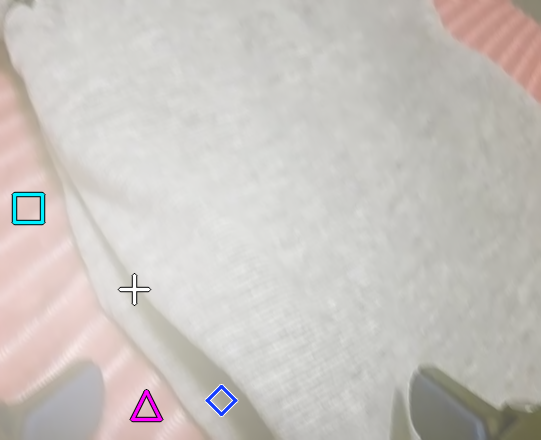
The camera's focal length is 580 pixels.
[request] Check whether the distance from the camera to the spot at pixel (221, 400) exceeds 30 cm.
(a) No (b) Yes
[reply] a
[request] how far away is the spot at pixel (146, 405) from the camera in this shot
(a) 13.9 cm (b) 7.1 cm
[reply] a
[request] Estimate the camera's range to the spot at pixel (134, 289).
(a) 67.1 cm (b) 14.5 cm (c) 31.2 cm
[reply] b
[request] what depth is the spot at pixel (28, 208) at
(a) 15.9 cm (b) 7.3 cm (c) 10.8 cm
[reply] a
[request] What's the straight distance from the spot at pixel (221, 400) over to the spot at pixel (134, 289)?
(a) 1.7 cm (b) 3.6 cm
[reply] b
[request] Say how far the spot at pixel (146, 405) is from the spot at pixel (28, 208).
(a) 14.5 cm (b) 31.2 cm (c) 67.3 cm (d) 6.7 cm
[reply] d
